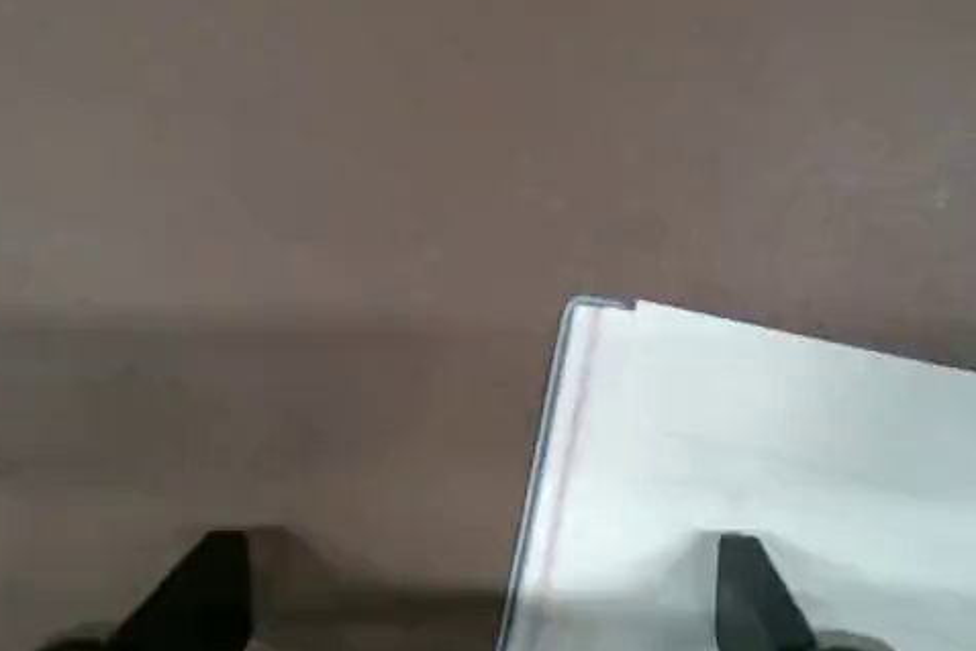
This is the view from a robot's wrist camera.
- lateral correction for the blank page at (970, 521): Right by 9 cm
